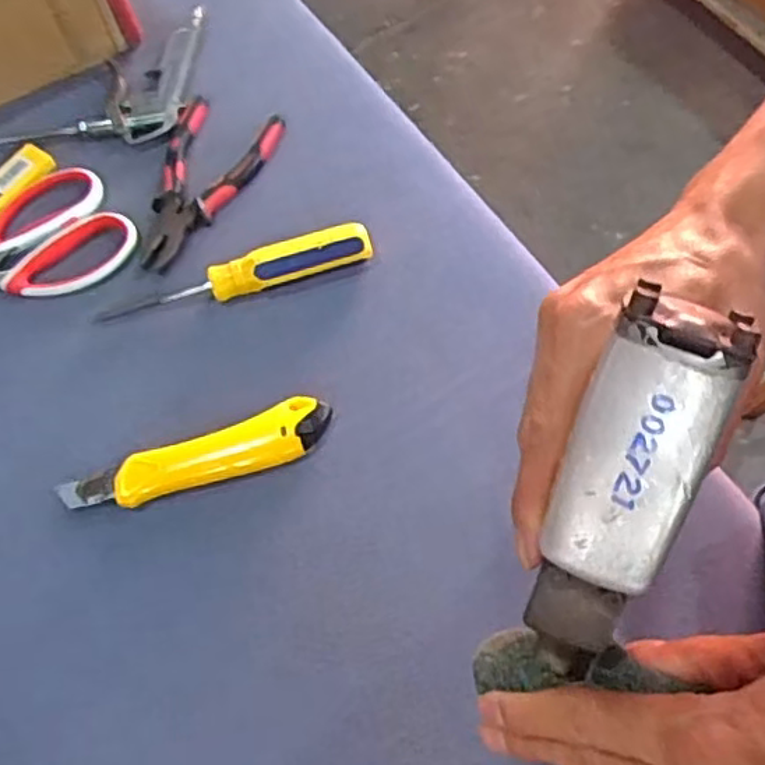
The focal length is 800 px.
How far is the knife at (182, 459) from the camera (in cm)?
51.1
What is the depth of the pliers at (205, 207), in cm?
59.3
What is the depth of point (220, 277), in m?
0.549
